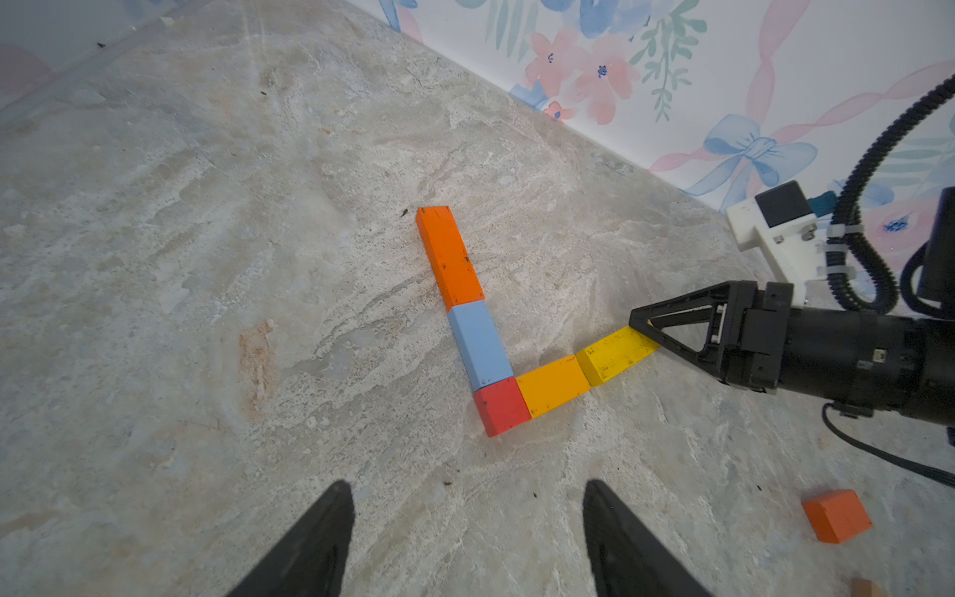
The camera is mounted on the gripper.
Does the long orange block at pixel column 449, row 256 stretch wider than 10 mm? yep
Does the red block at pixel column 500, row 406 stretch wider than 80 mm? nope
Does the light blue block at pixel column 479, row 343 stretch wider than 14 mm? yep
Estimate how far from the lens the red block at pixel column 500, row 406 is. 23.0 cm
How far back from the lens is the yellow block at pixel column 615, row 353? 28.8 cm
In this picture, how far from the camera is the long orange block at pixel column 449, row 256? 26.9 cm
